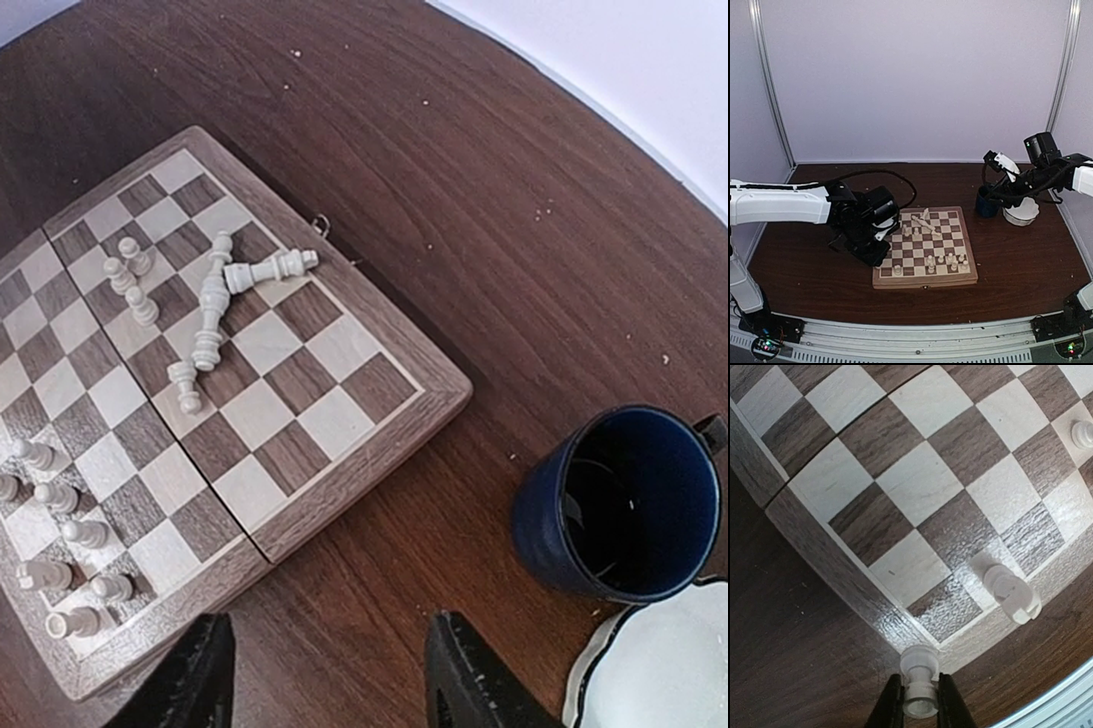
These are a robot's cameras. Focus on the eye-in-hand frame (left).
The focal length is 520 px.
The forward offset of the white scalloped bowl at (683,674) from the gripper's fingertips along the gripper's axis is 6.0 cm.
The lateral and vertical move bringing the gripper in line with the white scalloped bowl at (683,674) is 20.7 cm right and 16.3 cm down.
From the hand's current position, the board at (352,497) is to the right.
